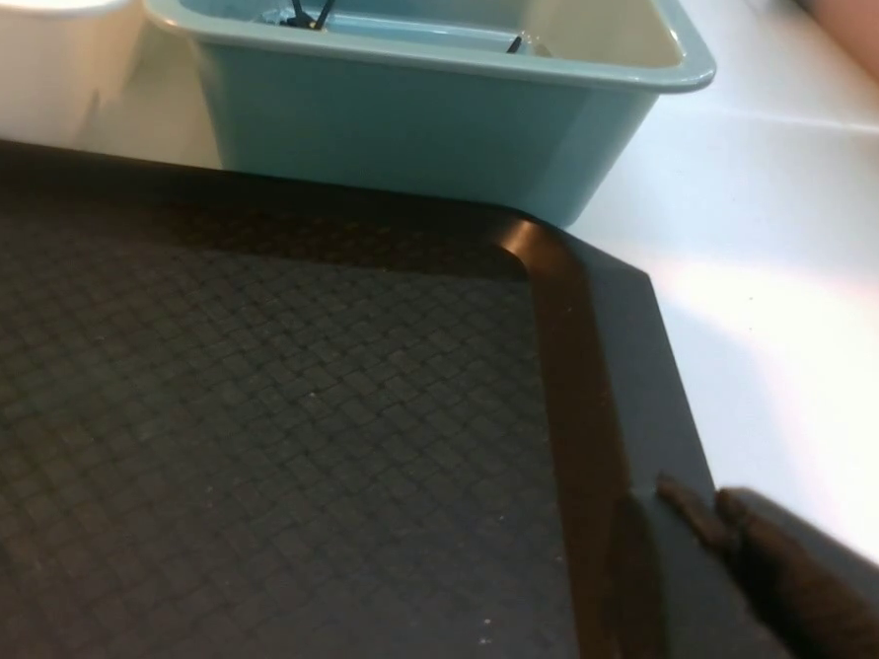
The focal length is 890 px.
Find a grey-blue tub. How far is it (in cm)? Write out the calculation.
Location: (423, 116)
Endpoints: (203, 88), (699, 88)
Apparent size = 699 − 203 = 496 px
Physical size ≈ 19.6 cm
Distance = focal length × physical size / apparent size = 890 × 19.6 / 496 = 35.2 cm
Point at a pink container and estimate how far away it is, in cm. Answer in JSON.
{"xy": [876, 17], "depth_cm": 58.6}
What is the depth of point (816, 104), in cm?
55.7
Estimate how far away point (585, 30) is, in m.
0.488
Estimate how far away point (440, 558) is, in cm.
27.0
